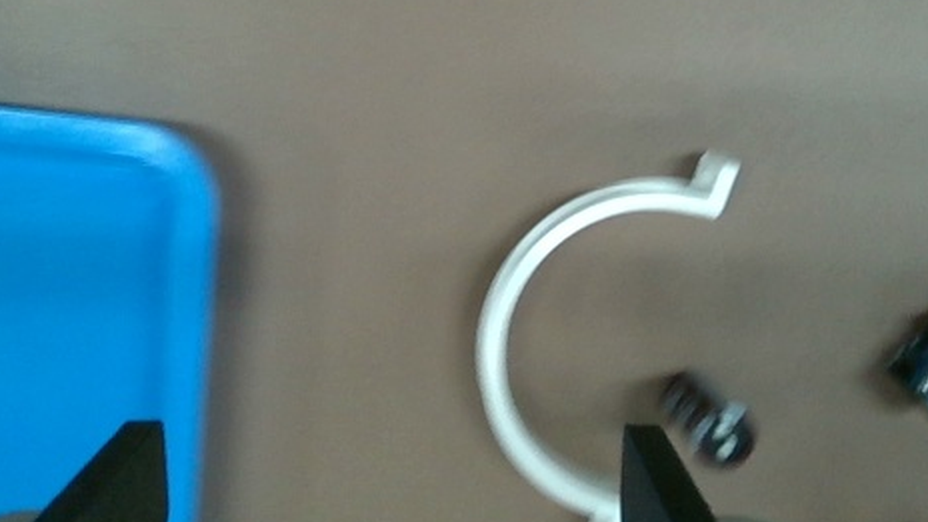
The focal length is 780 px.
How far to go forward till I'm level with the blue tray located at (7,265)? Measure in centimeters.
19.4 cm.

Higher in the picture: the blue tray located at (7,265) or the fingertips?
The blue tray located at (7,265).

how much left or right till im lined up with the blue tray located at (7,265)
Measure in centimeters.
Left: 19.2 cm.

